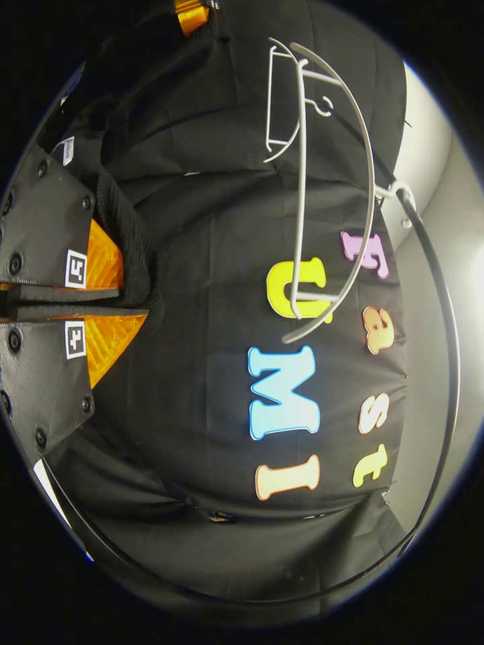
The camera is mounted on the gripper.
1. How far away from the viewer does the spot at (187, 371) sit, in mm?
755 millimetres
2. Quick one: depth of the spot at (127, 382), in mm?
724 millimetres
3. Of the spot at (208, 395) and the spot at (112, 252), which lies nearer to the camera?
The spot at (112, 252)
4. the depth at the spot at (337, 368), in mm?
798 millimetres
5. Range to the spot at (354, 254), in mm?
901 millimetres
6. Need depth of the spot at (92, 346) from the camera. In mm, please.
72 millimetres
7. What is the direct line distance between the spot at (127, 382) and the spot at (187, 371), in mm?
301 millimetres
